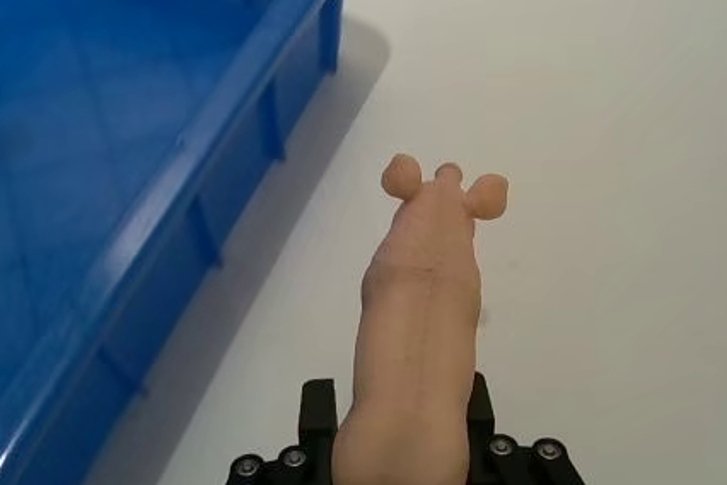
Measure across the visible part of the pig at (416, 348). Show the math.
Real size ~ 2.7 cm
Edge pixels: (357, 339), (476, 357)
Apparent size = sqrt((476 - 357)**2 + (357 - 339)**2) = 120 px
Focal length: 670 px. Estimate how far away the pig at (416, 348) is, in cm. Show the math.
Depth = focal length * real size / apparent size = 670 * 2.7 / 120 = 15.1 cm
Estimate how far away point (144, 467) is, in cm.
19.6
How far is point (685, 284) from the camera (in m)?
0.243
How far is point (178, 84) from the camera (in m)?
0.259
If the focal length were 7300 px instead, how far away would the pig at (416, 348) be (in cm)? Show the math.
Depth = focal length * real size / apparent size = 7300 * 2.7 / 120 = 164.2 cm
